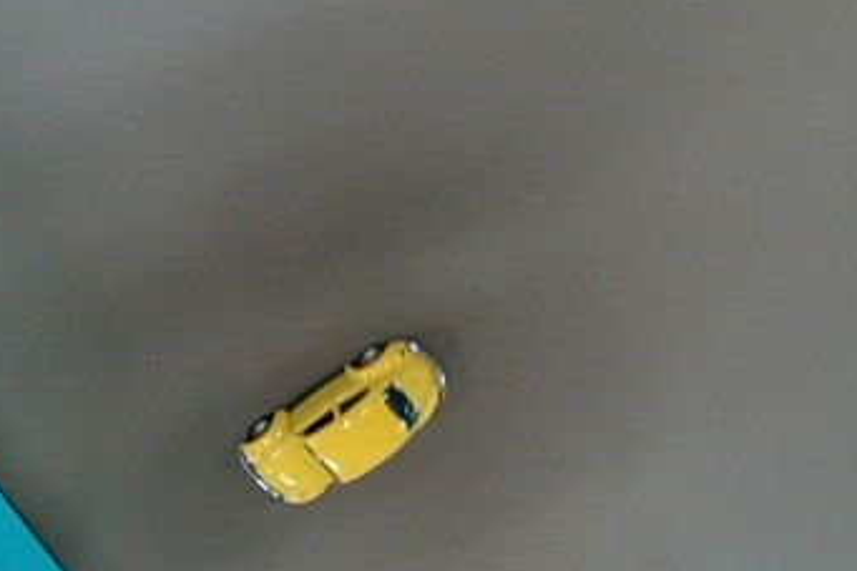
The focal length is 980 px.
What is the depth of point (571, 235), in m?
0.484
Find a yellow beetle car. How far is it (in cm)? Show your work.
Position in the image: (338, 431)
Opposite edges: (259, 481), (435, 365)
Apparent size = sqrt((435 - 259)^2 + (481 - 365)^2) = 211 px
Physical size ≈ 10.8 cm
Distance = focal length * physical size / apparent size = 980 * 10.8 / 211 = 50.2 cm
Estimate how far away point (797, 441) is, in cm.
56.1
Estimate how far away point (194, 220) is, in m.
0.453
